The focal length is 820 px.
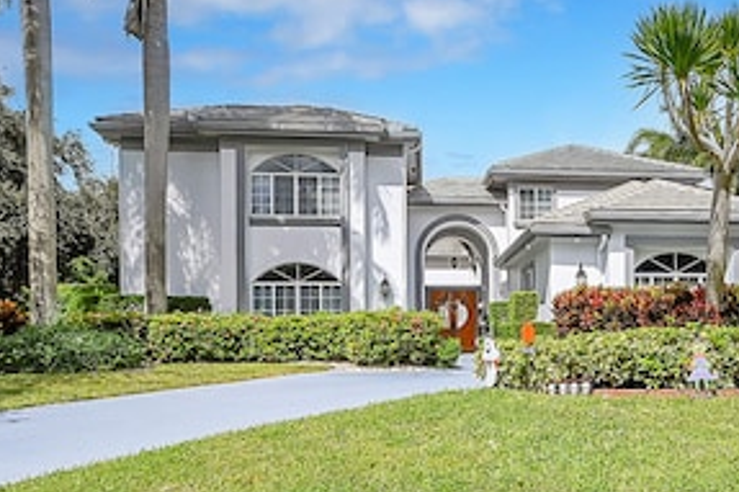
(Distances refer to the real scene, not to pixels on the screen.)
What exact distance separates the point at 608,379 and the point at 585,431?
10.9ft

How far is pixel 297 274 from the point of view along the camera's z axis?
2562 centimetres

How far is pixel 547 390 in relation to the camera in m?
11.4

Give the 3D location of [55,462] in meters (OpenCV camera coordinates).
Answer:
(-3.04, 2.17, 8.58)

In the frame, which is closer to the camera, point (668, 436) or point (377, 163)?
point (668, 436)

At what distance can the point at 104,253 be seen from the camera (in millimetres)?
33574

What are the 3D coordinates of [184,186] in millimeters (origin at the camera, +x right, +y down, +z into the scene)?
(-5296, -1642, 25986)

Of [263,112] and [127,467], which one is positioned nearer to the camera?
[127,467]

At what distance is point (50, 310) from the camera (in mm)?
19481

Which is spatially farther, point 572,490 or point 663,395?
point 663,395

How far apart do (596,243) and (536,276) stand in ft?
8.59

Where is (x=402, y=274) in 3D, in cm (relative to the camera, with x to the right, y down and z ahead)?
(113, 92, 2565)

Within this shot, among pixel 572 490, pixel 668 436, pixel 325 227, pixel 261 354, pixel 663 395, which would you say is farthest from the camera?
pixel 325 227

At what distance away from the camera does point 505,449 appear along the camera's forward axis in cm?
737

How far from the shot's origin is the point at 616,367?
11.1 m

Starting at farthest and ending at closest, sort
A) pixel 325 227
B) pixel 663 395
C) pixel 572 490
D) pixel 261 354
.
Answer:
pixel 325 227 → pixel 261 354 → pixel 663 395 → pixel 572 490

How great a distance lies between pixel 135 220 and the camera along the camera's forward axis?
2555cm

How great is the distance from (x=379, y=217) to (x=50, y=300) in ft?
32.4

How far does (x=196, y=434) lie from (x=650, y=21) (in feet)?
29.1

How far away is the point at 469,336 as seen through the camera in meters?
25.5

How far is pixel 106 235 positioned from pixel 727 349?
89.0 feet

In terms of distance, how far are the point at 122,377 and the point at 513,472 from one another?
11.7 metres

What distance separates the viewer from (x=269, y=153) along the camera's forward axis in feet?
84.0
